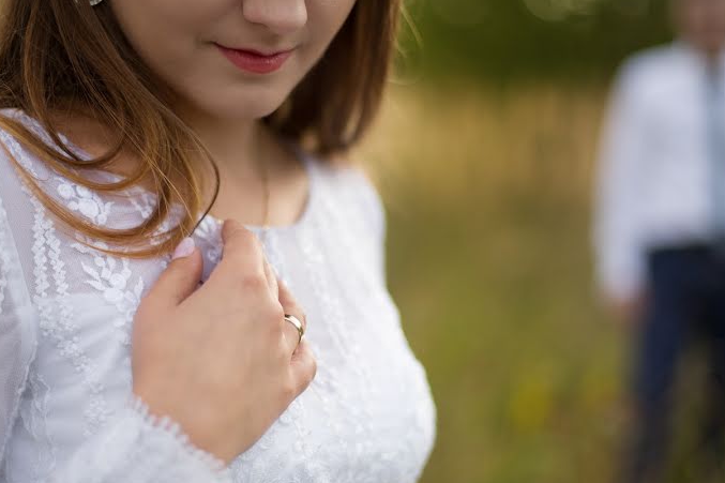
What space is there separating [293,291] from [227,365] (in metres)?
0.32

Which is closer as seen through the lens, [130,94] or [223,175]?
[130,94]

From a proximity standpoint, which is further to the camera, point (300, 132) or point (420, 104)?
point (420, 104)

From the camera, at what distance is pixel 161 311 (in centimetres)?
105

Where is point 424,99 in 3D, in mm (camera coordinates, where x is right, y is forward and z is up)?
(505, 7026, 1160)

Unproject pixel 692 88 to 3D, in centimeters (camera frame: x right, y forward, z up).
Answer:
(150, 395, 70)

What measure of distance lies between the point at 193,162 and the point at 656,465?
290 cm

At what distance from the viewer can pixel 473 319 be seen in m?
4.88

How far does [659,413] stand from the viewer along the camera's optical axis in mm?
3643

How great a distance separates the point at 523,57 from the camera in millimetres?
13053

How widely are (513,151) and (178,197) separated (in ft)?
19.8

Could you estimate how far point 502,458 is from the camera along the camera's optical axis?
3447 millimetres

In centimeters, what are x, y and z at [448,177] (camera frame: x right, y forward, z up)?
(67, 672, 50)

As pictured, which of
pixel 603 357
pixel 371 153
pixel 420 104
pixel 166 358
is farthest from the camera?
pixel 420 104

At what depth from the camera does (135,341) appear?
1.03 metres

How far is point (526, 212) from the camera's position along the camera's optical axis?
7275 mm

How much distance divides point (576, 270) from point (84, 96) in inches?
236

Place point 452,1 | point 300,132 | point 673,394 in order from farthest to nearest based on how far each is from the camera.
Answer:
point 452,1 > point 673,394 > point 300,132

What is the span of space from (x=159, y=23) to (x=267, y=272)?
36 cm

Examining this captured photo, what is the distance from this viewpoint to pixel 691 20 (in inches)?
159

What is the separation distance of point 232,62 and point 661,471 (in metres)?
3.01

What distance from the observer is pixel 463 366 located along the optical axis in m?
4.27

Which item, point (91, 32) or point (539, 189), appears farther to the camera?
point (539, 189)
